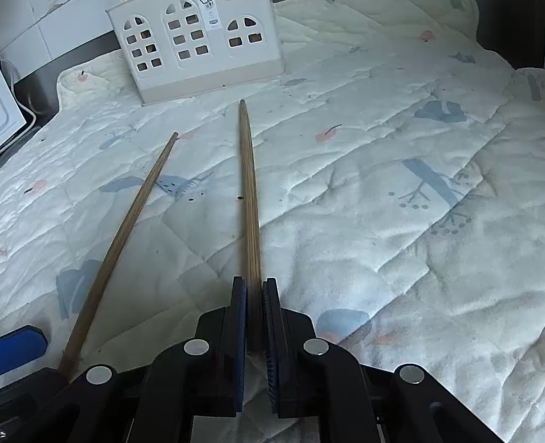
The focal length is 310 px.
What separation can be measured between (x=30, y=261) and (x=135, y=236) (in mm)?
97

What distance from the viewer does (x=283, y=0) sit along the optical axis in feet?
1.255

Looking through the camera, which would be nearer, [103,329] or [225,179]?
[103,329]

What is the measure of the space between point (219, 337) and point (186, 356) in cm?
1.5

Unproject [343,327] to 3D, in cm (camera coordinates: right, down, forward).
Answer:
(2.7, 4.0, 11.1)

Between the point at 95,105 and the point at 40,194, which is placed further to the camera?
the point at 95,105

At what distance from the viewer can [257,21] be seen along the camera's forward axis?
286 mm

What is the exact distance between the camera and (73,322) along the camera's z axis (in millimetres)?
134

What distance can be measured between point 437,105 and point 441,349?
19.8 cm

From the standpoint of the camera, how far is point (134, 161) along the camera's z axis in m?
0.246

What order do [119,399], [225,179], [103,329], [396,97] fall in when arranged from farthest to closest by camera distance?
[396,97], [225,179], [103,329], [119,399]

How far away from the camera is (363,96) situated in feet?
0.823

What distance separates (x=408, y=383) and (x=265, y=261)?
0.289 ft

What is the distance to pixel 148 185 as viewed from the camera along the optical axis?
20.6 centimetres

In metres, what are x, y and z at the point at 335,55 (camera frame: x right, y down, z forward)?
(0.086, -0.216, 0.362)

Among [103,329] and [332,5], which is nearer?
[103,329]

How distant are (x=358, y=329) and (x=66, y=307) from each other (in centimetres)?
15.0

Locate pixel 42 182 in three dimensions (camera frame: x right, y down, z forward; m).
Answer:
(-0.246, -0.040, 0.268)

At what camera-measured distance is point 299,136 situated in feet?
0.719

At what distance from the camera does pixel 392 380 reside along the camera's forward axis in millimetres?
70

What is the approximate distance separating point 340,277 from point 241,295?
4.4 centimetres

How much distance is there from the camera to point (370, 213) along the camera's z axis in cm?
15.0

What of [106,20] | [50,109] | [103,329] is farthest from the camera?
[50,109]
